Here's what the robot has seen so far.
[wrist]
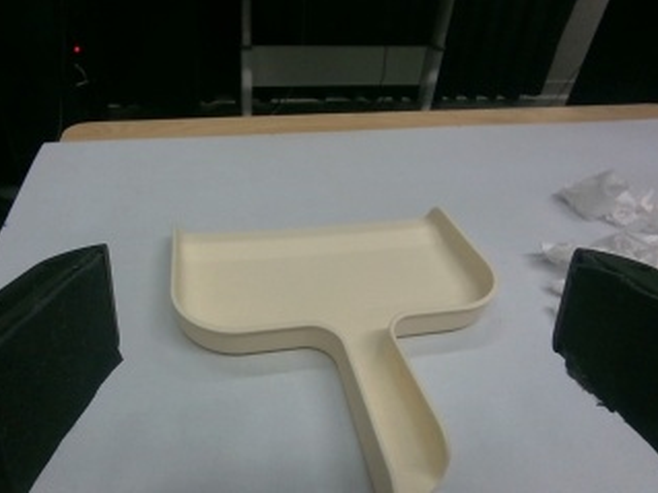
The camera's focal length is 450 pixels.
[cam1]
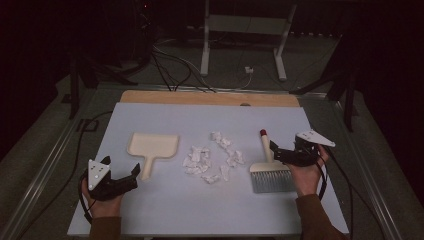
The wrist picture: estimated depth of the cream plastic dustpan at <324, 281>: 26 centimeters
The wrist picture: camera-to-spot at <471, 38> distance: 223 centimeters
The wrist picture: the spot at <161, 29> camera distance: 157 centimeters
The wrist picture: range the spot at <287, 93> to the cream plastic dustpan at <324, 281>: 197 centimeters
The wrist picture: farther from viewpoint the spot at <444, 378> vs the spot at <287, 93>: The spot at <287, 93>
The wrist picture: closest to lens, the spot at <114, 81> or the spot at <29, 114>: The spot at <29, 114>
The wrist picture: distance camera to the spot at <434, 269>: 28 centimeters
